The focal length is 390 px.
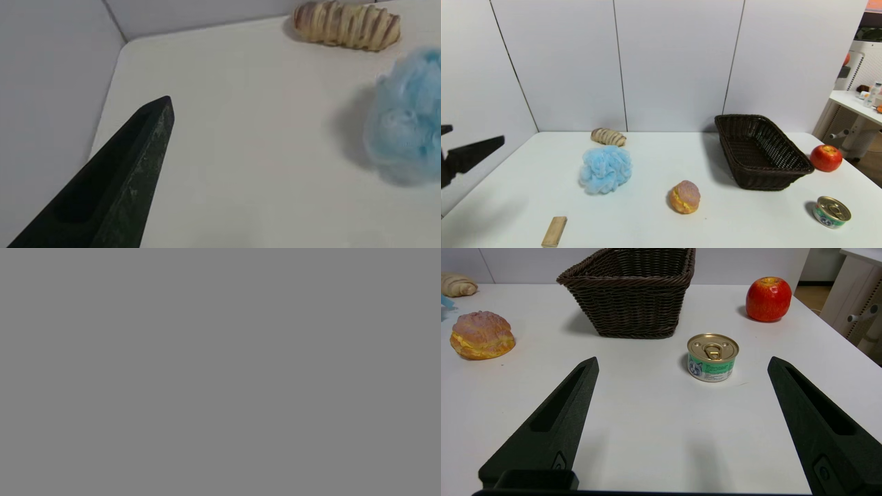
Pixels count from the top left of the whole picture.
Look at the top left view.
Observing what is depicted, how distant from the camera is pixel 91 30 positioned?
51.8cm

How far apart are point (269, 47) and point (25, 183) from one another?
1.056 feet

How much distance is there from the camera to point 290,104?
1.494 feet

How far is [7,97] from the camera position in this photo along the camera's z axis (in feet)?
1.243

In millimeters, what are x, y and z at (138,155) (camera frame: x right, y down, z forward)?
(-19, 7, 96)

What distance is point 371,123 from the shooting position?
1.133 ft

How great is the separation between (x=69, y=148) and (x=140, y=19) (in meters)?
0.219

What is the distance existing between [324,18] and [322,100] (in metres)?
0.118

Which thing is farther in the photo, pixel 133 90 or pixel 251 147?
pixel 133 90

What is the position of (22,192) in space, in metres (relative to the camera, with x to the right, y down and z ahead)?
(-0.180, 0.063, 0.388)

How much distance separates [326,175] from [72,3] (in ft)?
1.174

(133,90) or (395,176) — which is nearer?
(395,176)

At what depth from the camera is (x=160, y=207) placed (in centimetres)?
41.7

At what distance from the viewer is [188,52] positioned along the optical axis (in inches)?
21.80

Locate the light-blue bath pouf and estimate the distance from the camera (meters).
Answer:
[437, 114], 0.293 meters

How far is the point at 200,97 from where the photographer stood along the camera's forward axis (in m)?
0.496

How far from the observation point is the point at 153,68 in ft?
1.800

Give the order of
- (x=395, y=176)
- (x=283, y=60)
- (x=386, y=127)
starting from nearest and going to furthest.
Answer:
1. (x=386, y=127)
2. (x=395, y=176)
3. (x=283, y=60)
